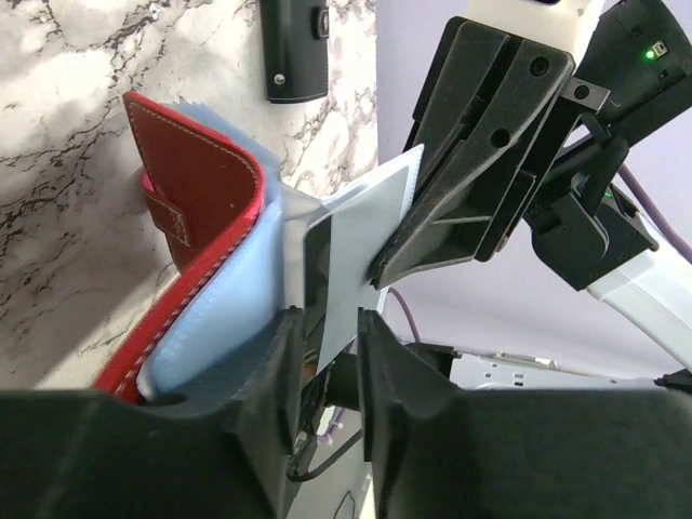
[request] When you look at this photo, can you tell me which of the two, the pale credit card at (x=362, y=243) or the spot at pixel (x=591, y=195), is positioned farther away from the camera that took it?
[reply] the spot at pixel (x=591, y=195)
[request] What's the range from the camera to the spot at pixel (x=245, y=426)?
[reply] ~2.9 inches
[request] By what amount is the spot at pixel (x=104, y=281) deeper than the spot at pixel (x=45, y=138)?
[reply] ~1.3 inches
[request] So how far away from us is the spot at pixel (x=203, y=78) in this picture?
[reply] ~9.0 inches
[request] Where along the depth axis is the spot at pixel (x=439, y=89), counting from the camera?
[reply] ~7.4 inches
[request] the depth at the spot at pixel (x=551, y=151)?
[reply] ~8.0 inches
